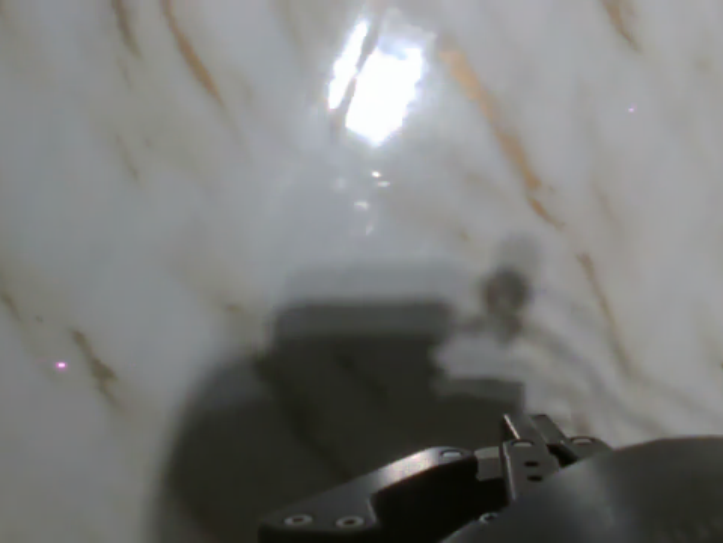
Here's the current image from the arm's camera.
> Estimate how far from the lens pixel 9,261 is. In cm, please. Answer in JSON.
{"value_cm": 39.8}
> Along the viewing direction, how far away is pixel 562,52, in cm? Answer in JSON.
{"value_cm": 39.1}
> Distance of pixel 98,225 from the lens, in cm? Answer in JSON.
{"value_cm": 39.6}
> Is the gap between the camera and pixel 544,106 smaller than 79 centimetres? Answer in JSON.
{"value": true}
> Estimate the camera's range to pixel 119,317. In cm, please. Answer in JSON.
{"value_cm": 40.1}
